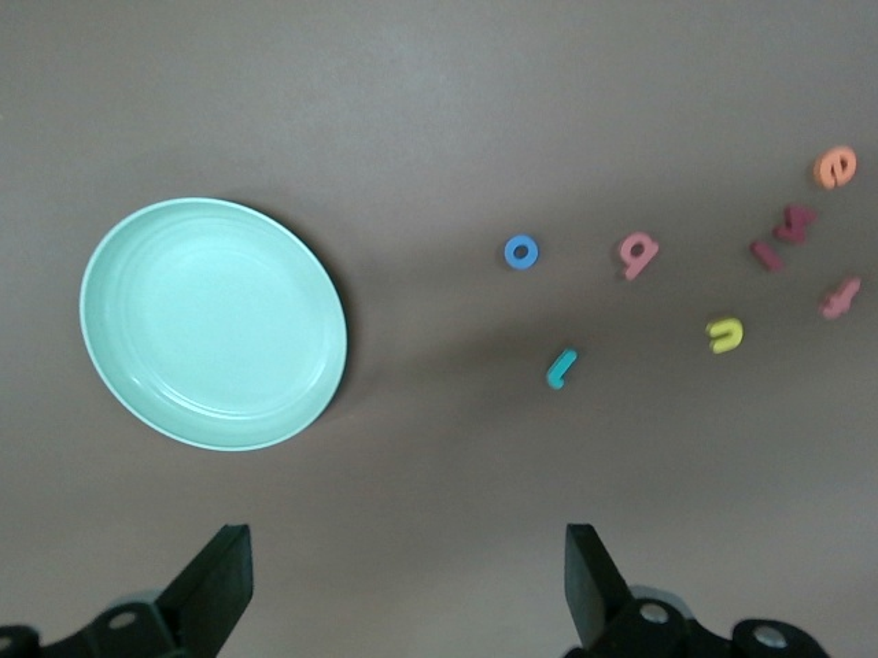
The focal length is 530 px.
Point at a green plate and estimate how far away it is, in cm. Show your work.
Position in the image: (211, 315)
Edge pixels: (89, 262), (337, 386)
Apparent size = √((337 - 89)² + (386 - 262)²) = 277 px
Real size ≈ 19.7 cm
Distance = focal length × real size / apparent size = 530 × 19.7 / 277 = 37.7 cm
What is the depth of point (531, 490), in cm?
46.6
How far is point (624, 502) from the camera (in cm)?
47.0
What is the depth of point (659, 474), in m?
0.462
